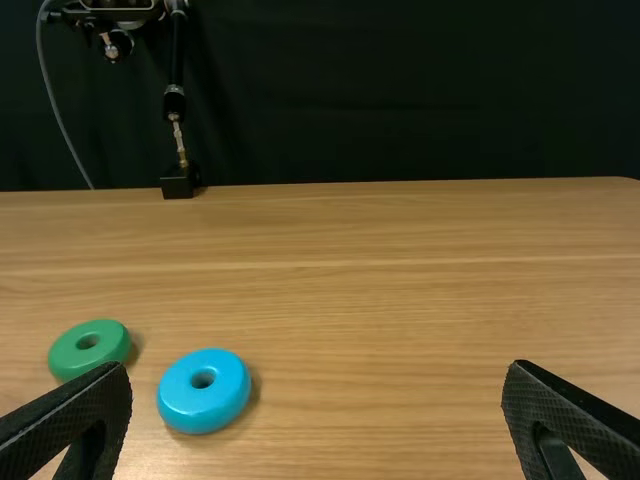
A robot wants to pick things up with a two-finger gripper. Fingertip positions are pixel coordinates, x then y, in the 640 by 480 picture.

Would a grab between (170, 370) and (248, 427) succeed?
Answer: Yes

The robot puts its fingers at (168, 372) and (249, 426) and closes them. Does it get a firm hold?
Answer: Yes

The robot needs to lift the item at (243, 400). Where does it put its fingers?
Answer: [[144, 420], [264, 375]]

